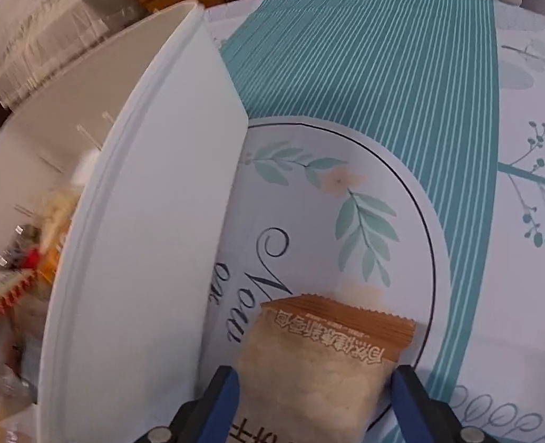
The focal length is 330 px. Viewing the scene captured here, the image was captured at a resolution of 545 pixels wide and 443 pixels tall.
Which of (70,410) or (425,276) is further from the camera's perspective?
(425,276)

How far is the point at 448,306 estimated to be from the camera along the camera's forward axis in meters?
0.117

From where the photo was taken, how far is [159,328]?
0.374ft

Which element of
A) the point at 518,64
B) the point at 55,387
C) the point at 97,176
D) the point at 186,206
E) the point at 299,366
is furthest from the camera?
the point at 518,64

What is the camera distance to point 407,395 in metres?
0.083

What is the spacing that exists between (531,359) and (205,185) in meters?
0.165

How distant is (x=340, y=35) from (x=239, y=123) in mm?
122

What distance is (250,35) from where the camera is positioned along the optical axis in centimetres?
26.8

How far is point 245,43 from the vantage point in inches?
10.33

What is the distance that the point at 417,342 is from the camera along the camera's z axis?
0.377 ft

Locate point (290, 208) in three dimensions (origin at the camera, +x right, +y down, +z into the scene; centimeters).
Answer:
(0.9, -0.7, 16.5)

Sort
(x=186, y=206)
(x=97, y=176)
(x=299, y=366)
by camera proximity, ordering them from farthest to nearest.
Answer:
(x=186, y=206) → (x=299, y=366) → (x=97, y=176)

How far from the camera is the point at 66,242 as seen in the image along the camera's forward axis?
0.078 m

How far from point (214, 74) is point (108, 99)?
111 mm

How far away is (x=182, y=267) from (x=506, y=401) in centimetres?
14.7

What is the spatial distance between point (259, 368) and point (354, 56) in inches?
8.20

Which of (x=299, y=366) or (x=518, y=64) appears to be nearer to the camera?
(x=299, y=366)

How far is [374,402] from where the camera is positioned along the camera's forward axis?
9.5cm

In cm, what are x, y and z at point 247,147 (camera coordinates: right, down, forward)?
(-1.6, -4.6, 19.5)

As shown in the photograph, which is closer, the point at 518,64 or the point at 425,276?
the point at 425,276

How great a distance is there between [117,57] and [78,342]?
17.7cm

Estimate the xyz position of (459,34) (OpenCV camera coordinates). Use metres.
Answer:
(0.133, -0.155, 0.189)

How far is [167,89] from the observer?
0.116 metres
